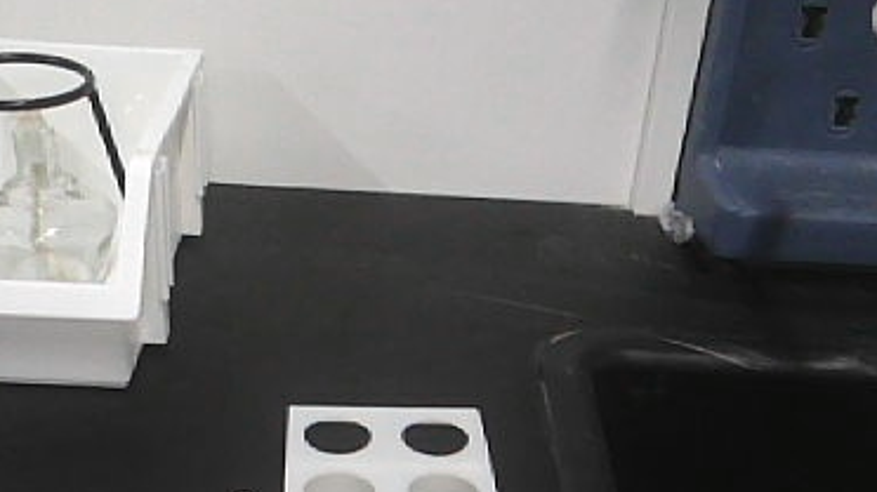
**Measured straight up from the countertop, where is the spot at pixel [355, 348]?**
Around 0.0 cm.

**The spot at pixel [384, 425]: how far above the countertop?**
Around 9.6 cm.

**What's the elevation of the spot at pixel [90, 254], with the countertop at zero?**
Around 3.4 cm.

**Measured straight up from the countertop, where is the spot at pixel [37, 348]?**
Around 2.5 cm.

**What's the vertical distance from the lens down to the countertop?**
Around 32.7 cm.

